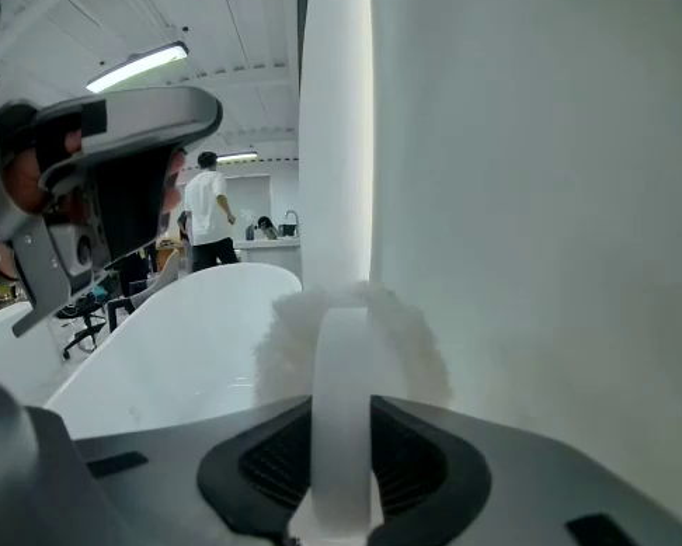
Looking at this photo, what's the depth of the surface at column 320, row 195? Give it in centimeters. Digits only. 45.7
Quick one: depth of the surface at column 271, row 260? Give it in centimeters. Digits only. 146.5
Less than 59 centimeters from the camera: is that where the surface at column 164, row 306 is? no
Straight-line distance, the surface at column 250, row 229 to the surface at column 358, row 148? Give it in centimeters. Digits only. 120.9
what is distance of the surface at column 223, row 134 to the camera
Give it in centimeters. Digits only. 329.1
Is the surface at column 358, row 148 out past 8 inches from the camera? yes
